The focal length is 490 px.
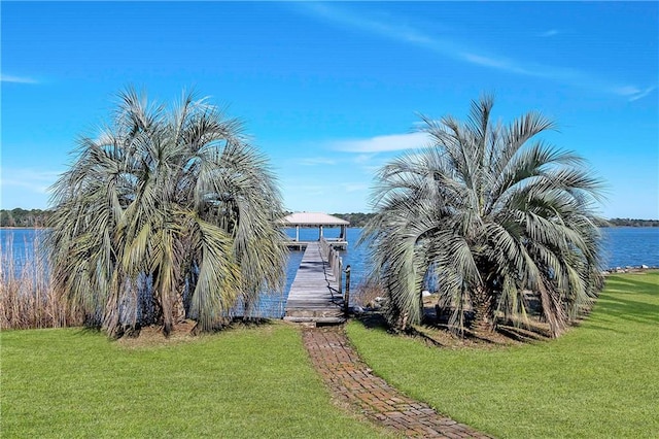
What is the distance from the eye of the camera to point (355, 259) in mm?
32219

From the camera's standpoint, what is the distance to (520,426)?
454 centimetres

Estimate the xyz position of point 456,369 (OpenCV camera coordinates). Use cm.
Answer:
(168, 197, 646)

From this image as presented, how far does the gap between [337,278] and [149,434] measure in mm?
11197

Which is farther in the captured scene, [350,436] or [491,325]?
[491,325]

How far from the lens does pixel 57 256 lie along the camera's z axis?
7.88 meters

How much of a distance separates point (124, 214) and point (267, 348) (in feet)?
9.77

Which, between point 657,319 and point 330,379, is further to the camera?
point 657,319

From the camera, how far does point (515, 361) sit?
677cm

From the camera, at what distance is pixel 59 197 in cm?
807

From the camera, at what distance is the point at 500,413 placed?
15.9 feet

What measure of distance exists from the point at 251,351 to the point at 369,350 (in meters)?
1.77

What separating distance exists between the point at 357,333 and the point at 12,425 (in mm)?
5495

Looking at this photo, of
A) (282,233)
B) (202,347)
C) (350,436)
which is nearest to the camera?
(350,436)

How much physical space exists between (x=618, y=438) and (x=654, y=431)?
17.7 inches

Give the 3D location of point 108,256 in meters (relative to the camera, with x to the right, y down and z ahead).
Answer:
(-3.35, 0.55, 7.43)

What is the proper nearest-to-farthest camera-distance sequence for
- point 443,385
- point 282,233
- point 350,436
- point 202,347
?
point 350,436, point 443,385, point 202,347, point 282,233

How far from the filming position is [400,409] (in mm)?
5102

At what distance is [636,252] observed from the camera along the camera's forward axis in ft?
134

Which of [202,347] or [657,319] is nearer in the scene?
[202,347]

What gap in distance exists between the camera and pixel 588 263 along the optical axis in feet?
26.5

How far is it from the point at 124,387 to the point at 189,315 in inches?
119

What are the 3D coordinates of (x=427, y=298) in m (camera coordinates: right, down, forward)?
(2.68, 2.15, 13.38)
